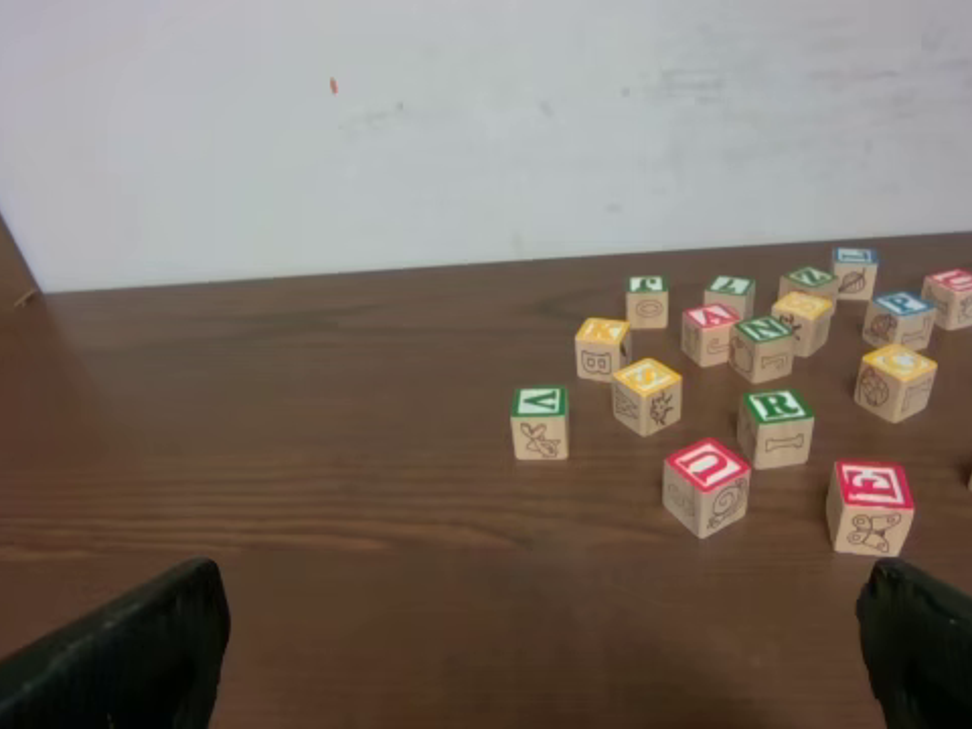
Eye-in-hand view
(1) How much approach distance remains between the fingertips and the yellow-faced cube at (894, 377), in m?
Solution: 0.253m
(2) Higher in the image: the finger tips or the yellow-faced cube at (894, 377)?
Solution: the yellow-faced cube at (894, 377)
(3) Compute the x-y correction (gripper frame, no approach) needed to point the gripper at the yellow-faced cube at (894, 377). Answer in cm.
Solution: right: 19.7cm, then down: 9.4cm
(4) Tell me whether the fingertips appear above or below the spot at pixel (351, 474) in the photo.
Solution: below
